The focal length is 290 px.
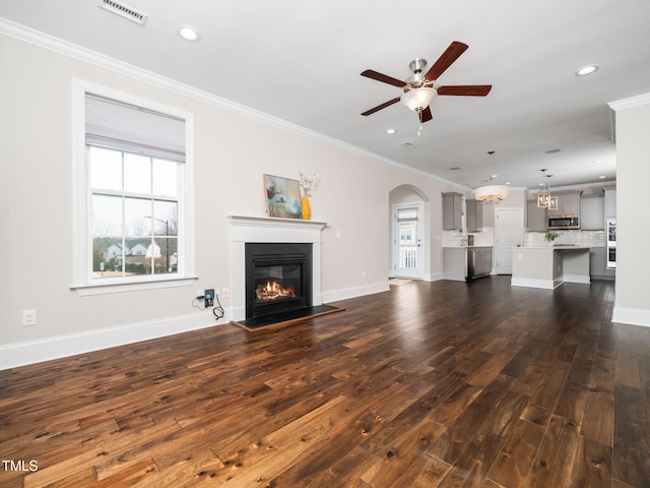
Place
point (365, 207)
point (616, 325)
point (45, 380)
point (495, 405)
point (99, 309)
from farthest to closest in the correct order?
1. point (365, 207)
2. point (616, 325)
3. point (99, 309)
4. point (45, 380)
5. point (495, 405)

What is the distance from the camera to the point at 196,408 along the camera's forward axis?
182 cm

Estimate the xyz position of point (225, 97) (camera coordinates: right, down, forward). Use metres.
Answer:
(-1.22, -1.81, 3.60)

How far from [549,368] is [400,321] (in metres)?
1.63

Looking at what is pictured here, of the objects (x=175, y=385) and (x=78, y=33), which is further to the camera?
(x=78, y=33)

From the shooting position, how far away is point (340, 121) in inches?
168

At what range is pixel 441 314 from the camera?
162 inches

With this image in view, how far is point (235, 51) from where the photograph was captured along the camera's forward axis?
9.01ft

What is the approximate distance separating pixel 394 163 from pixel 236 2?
4747mm

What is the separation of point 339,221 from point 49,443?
14.1 ft

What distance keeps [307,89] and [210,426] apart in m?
3.35

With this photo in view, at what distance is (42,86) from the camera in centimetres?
255

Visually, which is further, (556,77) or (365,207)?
(365,207)

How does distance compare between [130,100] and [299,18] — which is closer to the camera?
[299,18]

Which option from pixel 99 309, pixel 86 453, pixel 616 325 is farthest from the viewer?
pixel 616 325

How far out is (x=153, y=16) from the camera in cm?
234

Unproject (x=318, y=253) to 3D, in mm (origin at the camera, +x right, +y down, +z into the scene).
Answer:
(-106, 155, 4691)

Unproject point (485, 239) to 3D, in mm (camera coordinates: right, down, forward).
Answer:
(5254, -149, 9547)

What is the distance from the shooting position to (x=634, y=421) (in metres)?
1.65

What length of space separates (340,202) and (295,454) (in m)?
4.20

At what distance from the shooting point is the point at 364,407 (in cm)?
181

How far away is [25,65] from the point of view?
8.16 feet

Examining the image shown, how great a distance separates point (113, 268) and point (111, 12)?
2.23 m
